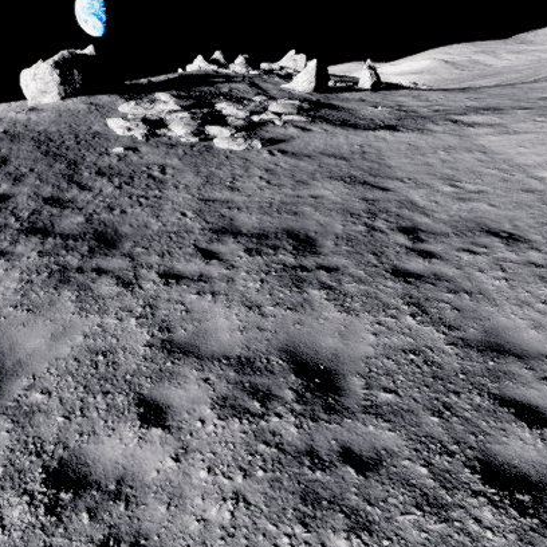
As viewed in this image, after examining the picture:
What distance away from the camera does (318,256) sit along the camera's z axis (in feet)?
27.1

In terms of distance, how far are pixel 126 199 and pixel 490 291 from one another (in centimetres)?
908

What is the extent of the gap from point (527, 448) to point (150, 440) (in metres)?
3.85

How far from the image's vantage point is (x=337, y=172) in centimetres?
1337

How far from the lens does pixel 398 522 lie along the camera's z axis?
355 cm

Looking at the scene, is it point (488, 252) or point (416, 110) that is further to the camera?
point (416, 110)

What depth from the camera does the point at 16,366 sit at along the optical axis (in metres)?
5.75

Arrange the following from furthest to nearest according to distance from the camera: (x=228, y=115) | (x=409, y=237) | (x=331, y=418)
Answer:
(x=228, y=115), (x=409, y=237), (x=331, y=418)

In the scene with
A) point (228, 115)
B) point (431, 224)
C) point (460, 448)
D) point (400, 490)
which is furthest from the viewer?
point (228, 115)

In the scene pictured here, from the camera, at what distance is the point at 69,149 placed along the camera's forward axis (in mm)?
15510

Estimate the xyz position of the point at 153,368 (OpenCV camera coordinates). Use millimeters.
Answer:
(-1554, 1238, 5598)

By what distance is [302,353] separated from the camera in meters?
5.73

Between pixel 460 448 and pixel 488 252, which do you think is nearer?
pixel 460 448

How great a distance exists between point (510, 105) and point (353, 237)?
58.0 feet

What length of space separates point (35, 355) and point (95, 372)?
1022 mm

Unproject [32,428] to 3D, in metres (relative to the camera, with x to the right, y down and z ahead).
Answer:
(-2.65, 1.72, 4.76)

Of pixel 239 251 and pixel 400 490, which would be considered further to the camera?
pixel 239 251

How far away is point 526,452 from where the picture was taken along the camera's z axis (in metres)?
4.12

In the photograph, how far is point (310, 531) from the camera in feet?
11.6

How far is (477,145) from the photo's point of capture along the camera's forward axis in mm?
15233

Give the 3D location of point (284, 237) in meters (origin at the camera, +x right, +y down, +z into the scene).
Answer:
(0.26, -0.74, 9.11)

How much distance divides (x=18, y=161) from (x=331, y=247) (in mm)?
11365

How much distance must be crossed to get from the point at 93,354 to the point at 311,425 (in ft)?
10.5
